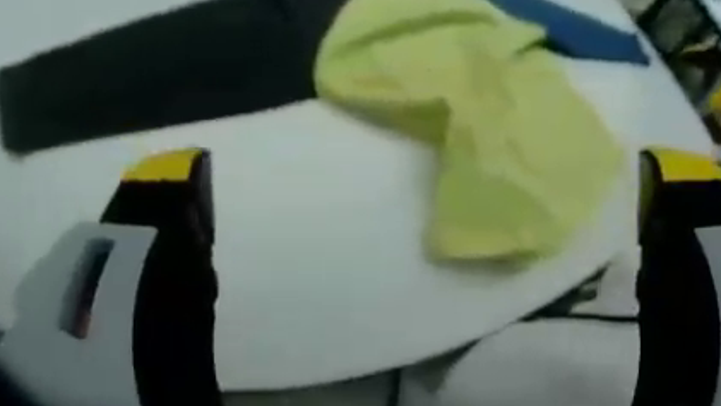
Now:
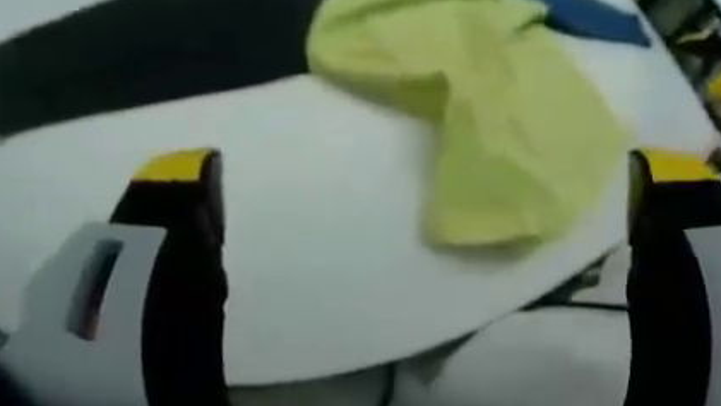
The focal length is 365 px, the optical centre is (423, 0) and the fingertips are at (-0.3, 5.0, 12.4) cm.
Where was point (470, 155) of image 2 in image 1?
[470, 176]
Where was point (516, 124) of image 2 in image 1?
[514, 145]
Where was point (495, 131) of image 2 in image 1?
[494, 152]
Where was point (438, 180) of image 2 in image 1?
[439, 199]
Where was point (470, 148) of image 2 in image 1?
[470, 169]
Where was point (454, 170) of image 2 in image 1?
[454, 190]
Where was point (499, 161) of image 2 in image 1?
[497, 182]
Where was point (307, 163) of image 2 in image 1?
[314, 184]
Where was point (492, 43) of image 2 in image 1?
[491, 68]
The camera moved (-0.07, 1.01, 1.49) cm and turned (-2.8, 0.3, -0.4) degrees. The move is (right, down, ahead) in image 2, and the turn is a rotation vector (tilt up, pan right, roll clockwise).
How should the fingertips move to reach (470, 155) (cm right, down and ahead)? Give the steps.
Match in image 1: (470, 176)
Lens distortion: too large to triangulate
Depth ≈ 26.3 cm
Right of the camera ≈ 3.6 cm
Down from the camera ≈ 11.9 cm
Offset = (right, down, depth) − fingertips = (3.6, 11.9, 26.3) − (-0.3, 5.0, 12.4) = (3.9, 6.9, 13.9) cm
Would the fingertips close on that exact spot? no
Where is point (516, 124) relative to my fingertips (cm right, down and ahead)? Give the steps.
Match in image 1: (514, 145)
Lens distortion: small
With the camera's turn undone = (514, 145) rotated by (2.8, -0.3, 0.4) degrees = (509, 125)
Shift in x = 509 − 516 = -7 px, too small to triangulate
Depth ≈ 32.6 cm
Right of the camera ≈ 8.9 cm
Down from the camera ≈ 11.8 cm
Offset = (right, down, depth) − fingertips = (8.9, 11.8, 32.6) − (-0.3, 5.0, 12.4) = (9.2, 6.8, 20.2) cm
Would the fingertips close on that exact spot? no
